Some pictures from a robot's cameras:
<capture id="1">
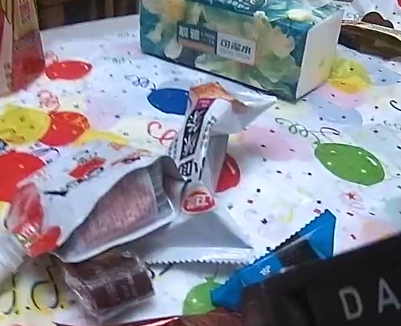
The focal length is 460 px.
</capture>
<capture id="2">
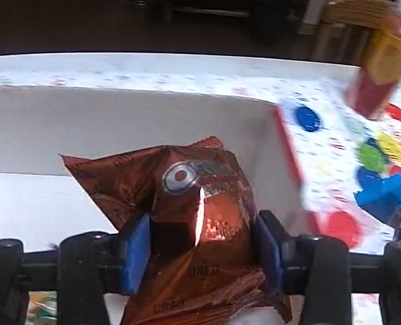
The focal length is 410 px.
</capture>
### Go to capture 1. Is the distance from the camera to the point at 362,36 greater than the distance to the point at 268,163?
yes

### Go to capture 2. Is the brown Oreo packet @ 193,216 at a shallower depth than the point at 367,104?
yes

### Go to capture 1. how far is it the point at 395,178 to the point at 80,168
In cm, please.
21

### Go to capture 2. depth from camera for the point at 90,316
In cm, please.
7

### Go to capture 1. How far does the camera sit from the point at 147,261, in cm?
22

